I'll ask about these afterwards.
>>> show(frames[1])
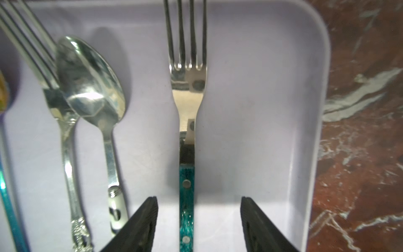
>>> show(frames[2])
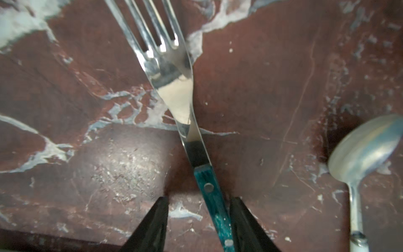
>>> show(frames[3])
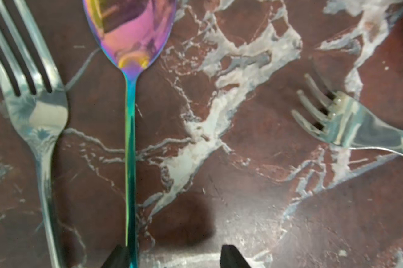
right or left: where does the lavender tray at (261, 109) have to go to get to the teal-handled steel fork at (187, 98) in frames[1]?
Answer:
Left.
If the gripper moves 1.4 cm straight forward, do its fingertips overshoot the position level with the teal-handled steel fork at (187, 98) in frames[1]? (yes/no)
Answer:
No.
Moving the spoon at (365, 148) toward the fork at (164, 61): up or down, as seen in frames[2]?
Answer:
Up.
